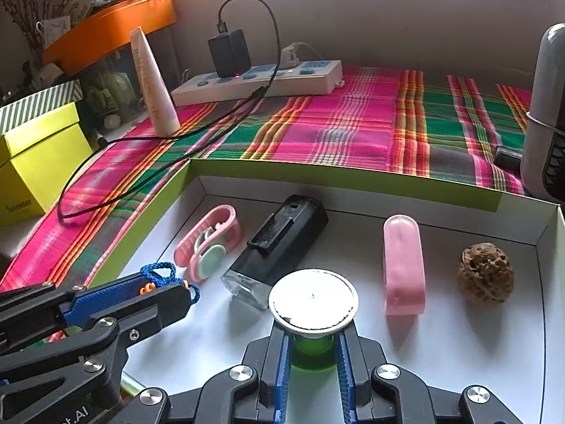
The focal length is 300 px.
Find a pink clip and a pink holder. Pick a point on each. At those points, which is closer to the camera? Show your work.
Pink clip: pixel (211, 243), depth ~ 16.3 cm
Pink holder: pixel (403, 265), depth ~ 12.6 cm
Depths: 12.6 < 16.3
Closer: pink holder
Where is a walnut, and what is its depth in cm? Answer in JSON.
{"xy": [485, 272], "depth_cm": 11.5}
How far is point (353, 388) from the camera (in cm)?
7.3
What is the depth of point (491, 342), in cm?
11.6
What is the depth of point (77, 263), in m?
0.199
